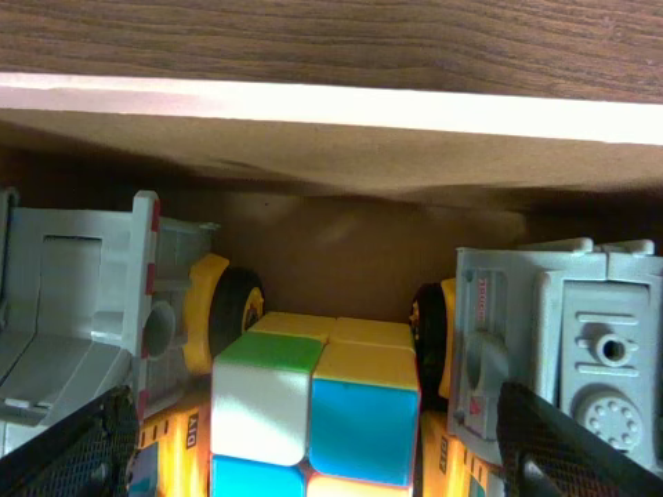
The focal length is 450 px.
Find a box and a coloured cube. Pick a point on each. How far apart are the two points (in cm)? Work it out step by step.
Box: pixel (65, 131), depth ≈ 9.1 cm
Coloured cube: pixel (261, 377), depth ≈ 10.9 cm
Gap in the image plane ≈ 6.7 cm
Depth gap = 10.9 − 9.1 = 1.8 cm
Straight-line distance = √(gap in the image plane² + depth gap²) = √(6.7² + 1.8²) = 6.9 cm
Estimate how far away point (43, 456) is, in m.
0.06
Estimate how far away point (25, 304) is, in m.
0.11
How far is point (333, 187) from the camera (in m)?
0.14
